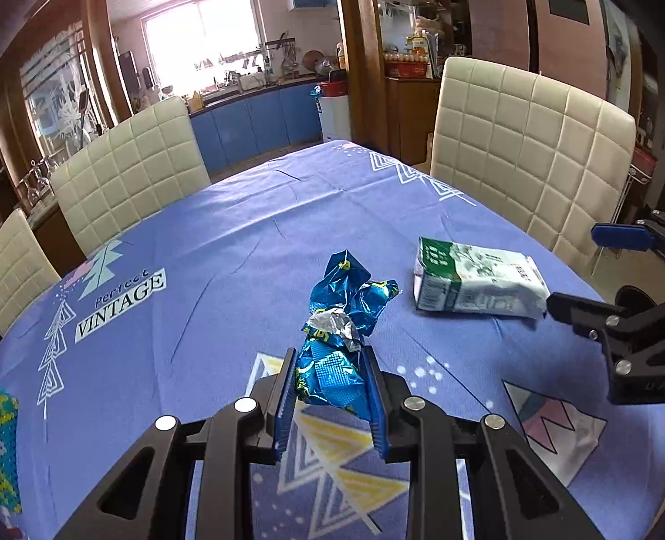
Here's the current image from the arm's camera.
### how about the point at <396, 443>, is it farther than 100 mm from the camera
no

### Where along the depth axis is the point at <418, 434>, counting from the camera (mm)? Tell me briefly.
The point at <418, 434> sits about 64 mm away.

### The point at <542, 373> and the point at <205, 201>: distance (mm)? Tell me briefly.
roughly 477 mm

